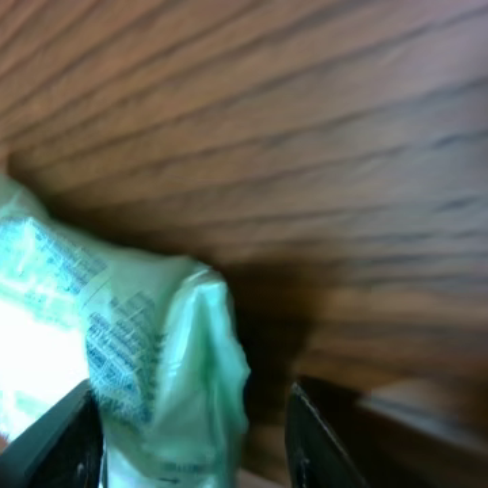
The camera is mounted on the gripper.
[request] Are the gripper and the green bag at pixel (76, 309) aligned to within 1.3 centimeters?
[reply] No.
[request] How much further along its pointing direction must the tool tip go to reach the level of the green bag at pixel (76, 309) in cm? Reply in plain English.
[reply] 1 centimeter forward.
